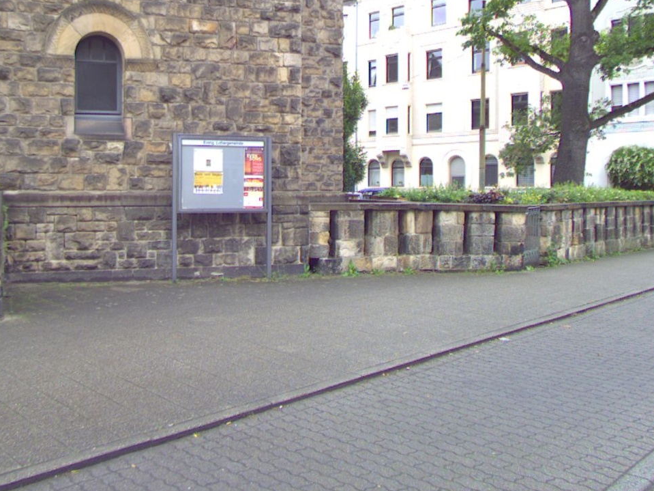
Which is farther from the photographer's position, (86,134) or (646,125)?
(646,125)

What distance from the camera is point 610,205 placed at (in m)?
15.4

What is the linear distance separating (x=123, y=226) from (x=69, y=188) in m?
0.91

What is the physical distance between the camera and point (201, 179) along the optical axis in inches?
366

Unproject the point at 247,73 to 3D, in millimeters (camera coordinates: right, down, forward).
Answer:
(-1183, -2448, 9855)

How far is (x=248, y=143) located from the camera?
9571 millimetres

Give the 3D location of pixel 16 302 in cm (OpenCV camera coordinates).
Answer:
(-345, 62, 718)

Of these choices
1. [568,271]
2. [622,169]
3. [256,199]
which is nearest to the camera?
[256,199]

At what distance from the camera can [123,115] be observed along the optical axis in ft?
30.1

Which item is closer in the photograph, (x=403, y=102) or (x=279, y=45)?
(x=279, y=45)

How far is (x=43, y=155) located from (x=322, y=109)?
6597 mm

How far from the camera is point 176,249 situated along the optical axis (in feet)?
30.3

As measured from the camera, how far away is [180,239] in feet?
30.7

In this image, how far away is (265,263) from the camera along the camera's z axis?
10.1 metres

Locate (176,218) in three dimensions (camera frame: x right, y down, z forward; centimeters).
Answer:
(-211, -36, 934)

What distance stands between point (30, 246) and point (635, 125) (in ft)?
128

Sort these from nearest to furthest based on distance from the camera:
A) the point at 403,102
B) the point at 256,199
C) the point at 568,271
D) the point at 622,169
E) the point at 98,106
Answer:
1. the point at 256,199
2. the point at 98,106
3. the point at 568,271
4. the point at 622,169
5. the point at 403,102

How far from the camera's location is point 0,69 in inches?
323

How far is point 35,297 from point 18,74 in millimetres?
2992

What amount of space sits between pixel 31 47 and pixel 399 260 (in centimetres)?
635

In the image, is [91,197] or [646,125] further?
[646,125]

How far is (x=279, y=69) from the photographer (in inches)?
395

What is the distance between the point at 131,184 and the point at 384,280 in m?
3.82
